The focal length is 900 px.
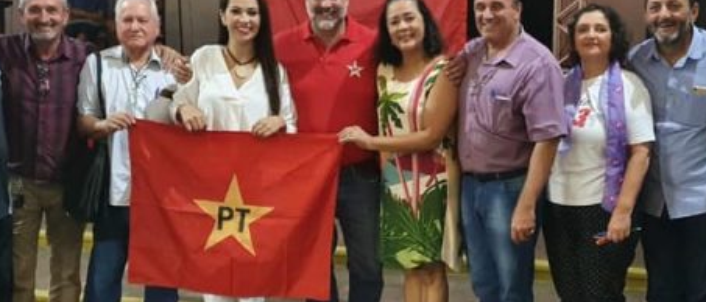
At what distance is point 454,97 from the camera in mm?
3114

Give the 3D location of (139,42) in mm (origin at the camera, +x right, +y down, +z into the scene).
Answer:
(-783, -397, 3383)

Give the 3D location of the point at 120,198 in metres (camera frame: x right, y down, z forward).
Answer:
(-0.88, 0.18, 3.48)

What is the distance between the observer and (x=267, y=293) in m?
3.39

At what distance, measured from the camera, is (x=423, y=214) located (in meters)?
3.23

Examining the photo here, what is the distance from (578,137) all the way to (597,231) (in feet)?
1.07

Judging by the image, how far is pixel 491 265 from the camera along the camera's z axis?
317 centimetres

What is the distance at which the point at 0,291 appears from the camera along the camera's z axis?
11.0ft

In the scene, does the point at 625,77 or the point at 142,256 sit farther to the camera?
the point at 142,256

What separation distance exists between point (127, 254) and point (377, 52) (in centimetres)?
127

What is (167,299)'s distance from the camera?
361cm

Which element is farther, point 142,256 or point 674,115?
point 142,256

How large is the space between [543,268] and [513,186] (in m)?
1.55

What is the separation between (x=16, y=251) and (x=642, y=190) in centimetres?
236

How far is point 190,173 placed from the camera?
343cm

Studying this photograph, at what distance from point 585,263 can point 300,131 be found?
3.81ft

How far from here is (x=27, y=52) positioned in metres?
3.37

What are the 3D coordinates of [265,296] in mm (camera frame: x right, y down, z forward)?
(-327, 549, 3395)

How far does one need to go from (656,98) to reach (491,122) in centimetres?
55

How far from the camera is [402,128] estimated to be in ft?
10.4
